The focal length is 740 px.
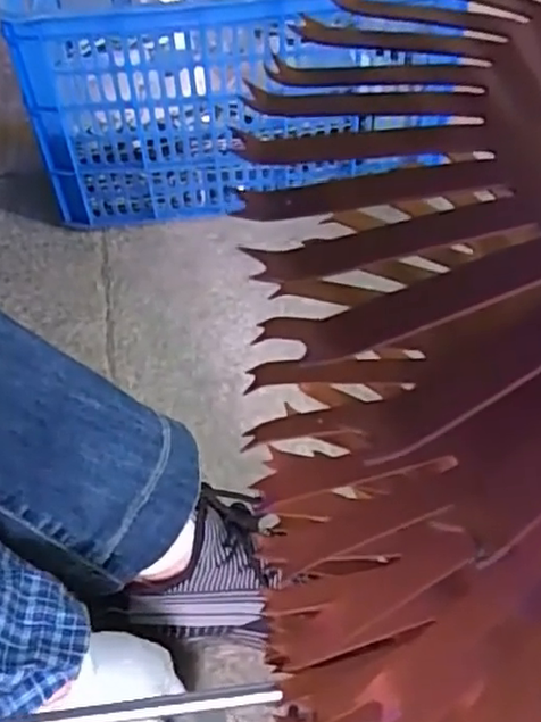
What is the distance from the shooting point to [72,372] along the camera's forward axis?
439 mm

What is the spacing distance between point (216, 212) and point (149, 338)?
20.0 centimetres

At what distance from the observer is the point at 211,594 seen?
1.680 feet

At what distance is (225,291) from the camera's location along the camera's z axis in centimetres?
79.2

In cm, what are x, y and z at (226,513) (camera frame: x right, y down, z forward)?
(-3.2, 10.7, 52.2)

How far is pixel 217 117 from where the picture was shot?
0.793m

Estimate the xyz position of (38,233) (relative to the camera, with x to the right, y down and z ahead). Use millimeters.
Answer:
(-278, -152, 875)

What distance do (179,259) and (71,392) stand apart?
409 mm

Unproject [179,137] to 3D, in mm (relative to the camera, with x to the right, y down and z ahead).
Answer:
(-100, -241, 792)

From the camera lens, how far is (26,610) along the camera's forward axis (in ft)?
1.278

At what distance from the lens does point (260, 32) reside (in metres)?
0.725

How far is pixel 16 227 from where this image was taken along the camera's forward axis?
88.3 cm

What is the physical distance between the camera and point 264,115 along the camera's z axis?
785 mm

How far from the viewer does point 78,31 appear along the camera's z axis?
27.23 inches

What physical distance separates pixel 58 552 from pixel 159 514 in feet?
0.221
